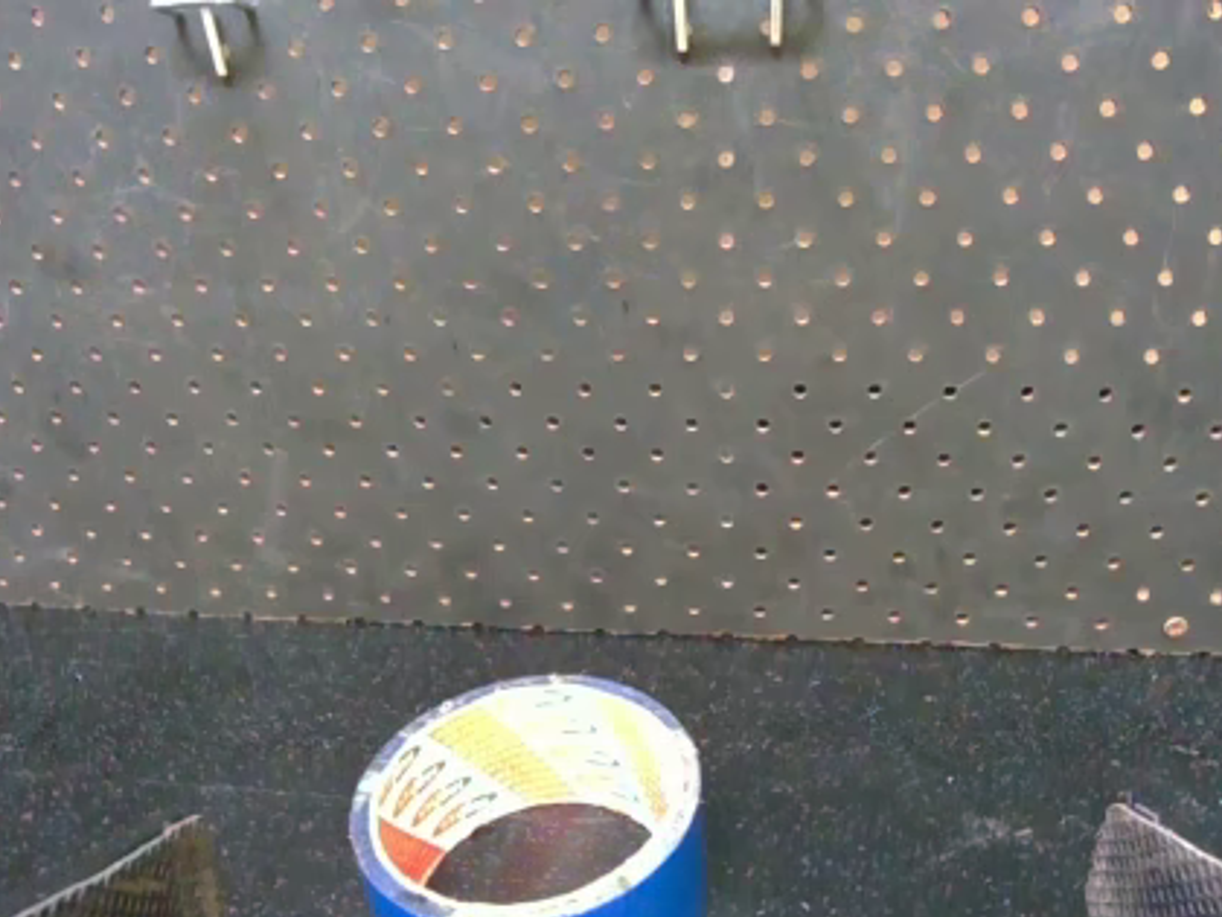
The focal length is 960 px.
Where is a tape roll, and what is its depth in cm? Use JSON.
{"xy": [528, 839], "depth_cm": 29.7}
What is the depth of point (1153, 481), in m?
0.33
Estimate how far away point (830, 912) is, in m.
0.27
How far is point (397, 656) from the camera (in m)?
0.39
